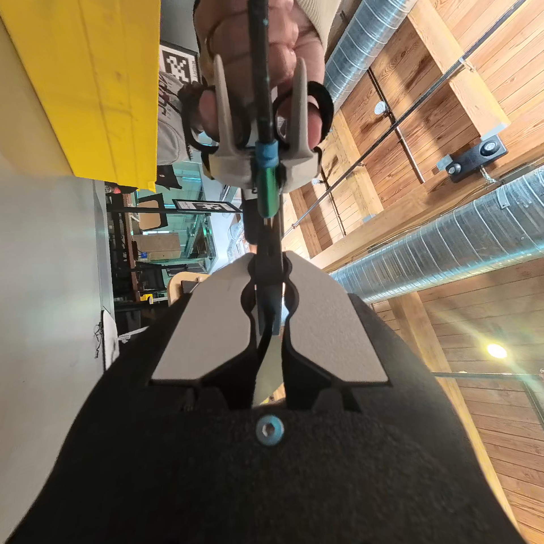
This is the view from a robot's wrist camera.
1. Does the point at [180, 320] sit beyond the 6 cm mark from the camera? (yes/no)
Yes
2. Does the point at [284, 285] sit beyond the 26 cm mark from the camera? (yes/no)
No
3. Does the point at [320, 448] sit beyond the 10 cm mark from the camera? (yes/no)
No
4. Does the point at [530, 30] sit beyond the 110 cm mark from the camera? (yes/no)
Yes
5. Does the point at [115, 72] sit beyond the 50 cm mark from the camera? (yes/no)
No
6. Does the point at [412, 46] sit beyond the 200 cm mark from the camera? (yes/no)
Yes
